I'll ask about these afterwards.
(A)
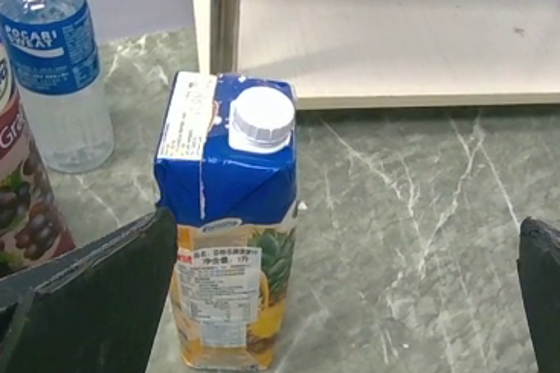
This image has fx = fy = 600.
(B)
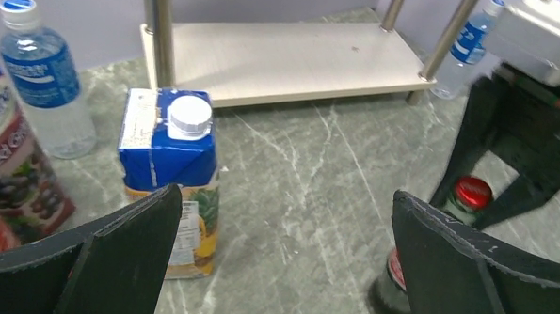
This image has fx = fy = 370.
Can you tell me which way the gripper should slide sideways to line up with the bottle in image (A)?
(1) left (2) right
(1) left
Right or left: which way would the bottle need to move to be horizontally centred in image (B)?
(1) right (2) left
(1) right
